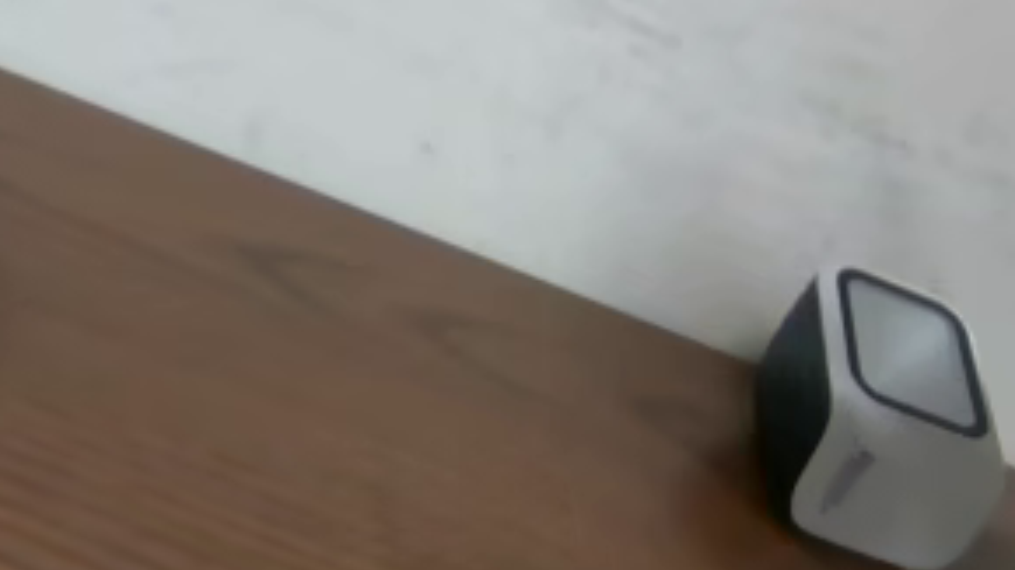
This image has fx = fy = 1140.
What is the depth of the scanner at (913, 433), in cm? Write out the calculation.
Actual size ≈ 11.8 cm
Endpoints: (758, 372), (1002, 469)
Size in the image = √((1002 − 758)² + (469 − 372)²) = 263 px
Distance = focal length × actual size ÷ size in the image = 1140 × 11.8 ÷ 263 = 51.1 cm
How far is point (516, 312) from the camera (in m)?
0.576
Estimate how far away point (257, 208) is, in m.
0.565
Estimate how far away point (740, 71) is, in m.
0.564
